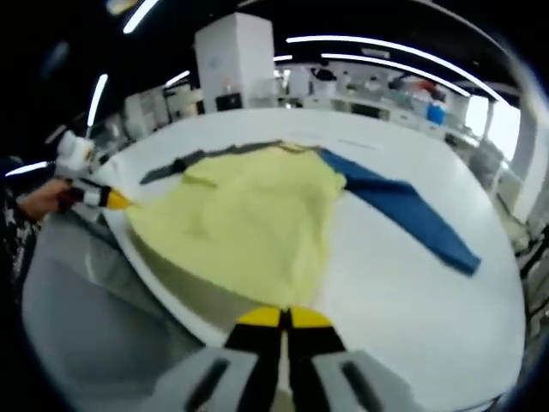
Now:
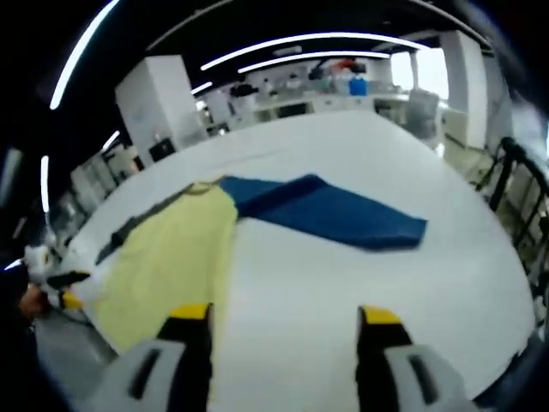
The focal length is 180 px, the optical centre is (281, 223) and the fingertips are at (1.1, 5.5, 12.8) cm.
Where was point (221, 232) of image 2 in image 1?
[324, 196]
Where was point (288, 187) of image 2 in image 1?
[388, 183]
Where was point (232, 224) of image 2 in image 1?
[341, 193]
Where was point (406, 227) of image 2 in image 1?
[468, 257]
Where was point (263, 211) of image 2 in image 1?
[364, 193]
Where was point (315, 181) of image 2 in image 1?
[409, 188]
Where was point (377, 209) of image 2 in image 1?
[452, 234]
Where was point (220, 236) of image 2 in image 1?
[322, 199]
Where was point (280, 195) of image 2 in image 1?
[379, 186]
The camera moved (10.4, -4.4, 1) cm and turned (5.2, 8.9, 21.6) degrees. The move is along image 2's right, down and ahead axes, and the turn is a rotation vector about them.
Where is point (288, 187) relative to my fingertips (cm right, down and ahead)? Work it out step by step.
Match in image 1: (388, 183)
Lens distortion: too large to triangulate
Estimated depth ≈ 29.6 cm
Right of the camera = (x - centre x) × depth / focal length = (288 - 281) × 29.6 / 180 = 1.2 cm
Down from the camera = (y - centre y) × depth / focal length = (187 - 223) × 29.6 / 180 = -5.9 cm
From the fingertips = (right, down, depth) - fingertips = (1.2, -5.9, 29.6) - (1.1, 5.5, 12.8) = (0.1, -11.4, 16.8) cm
Would the fingertips close on that exact spot? no
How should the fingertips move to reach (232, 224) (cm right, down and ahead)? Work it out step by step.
Match in image 1: (341, 193)
Lens distortion: small
With the camera's turn undone = (341, 193) rotated by (-5.2, -8.9, -21.6) degrees = (300, 196)
Parallax in x = 300 - 232 = 68 px
Pixels from centre = 300 - 281 = 19 px
Depth = (focal length × move right - pixels from centre × move ahead) / parallax = (180 × 10.4 - 19 × 1) / 68 = (1872 - 19) / 68 = 1853 / 68 = 27.2 cm
Right of the camera = (x - centre x) × depth / focal length = (232 - 281) × 27.2 / 180 = -7.4 cm
Down from the camera = (y - centre y) × depth / focal length = (224 - 223) × 27.2 / 180 = 0.2 cm
From the fingertips = (right, down, depth) - fingertips = (-7.4, 0.2, 27.2) - (1.1, 5.5, 12.8) = (-8.5, -5.3, 14.4) cm
Would the fingertips close on that exact spot? no
